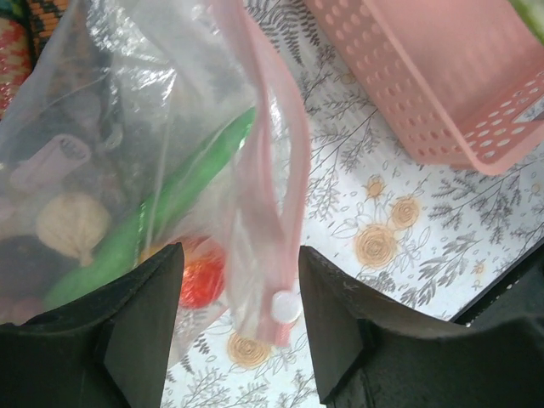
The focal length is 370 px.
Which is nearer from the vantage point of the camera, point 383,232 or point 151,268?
point 151,268

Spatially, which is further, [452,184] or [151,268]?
[452,184]

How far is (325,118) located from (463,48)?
0.482ft

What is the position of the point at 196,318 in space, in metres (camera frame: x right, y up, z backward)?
(-0.066, -0.100, -0.315)

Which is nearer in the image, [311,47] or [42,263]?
[42,263]

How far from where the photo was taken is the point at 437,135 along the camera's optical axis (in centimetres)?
28.7

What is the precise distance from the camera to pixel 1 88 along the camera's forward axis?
231mm

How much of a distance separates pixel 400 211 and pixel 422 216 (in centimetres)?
2.3

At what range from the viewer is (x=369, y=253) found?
1.130 ft

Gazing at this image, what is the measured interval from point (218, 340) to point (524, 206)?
1.060ft

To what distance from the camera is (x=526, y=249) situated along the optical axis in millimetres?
379

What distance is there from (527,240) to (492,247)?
0.127 ft

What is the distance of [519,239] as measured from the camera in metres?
0.376

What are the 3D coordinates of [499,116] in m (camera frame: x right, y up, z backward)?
(0.193, 0.075, -0.325)

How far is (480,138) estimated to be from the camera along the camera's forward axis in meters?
0.309

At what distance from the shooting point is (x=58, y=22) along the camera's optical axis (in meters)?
0.237

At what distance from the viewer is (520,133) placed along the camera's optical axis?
27.8 cm
